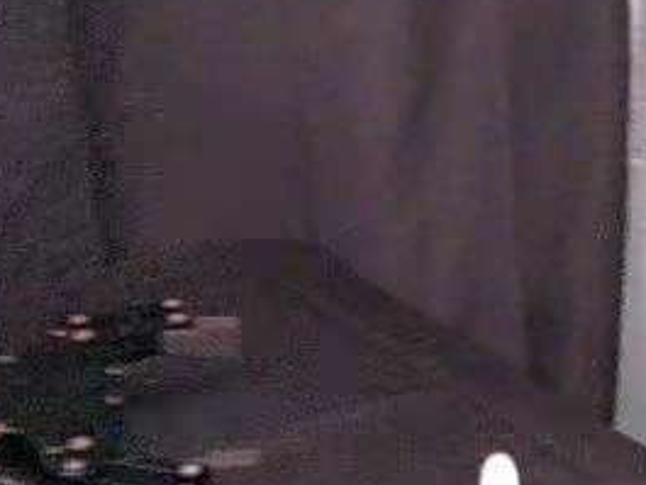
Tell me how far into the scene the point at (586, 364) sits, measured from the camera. 95.1 cm.
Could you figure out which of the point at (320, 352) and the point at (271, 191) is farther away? The point at (271, 191).
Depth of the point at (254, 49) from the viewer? 86.1 cm.
